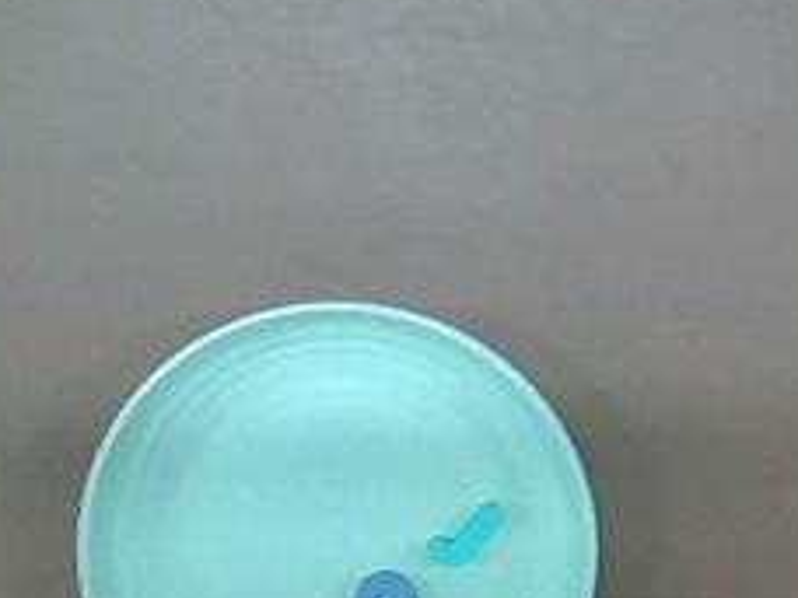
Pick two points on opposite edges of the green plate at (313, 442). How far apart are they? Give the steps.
True span ≈ 19.7 cm
Opposite edges: (78, 550), (596, 550)
Span in the image = 596 − 78 = 518 px
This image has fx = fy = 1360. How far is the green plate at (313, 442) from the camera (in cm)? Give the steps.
Distance from the camera = focal length × true span / span in the image = 1360 × 19.7 / 518 = 51.7 cm
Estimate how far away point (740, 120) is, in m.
0.527
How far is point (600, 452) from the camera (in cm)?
54.8
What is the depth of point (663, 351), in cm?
54.2
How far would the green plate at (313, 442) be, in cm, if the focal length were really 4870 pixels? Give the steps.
Distance from the camera = focal length × true span / span in the image = 4870 × 19.7 / 518 = 185.2 cm
